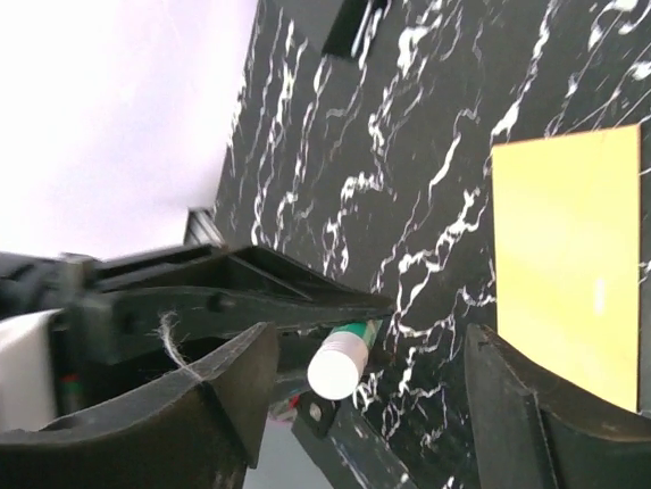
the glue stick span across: 1.9 centimeters
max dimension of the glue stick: 3.5 centimeters
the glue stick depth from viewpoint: 19.4 centimeters
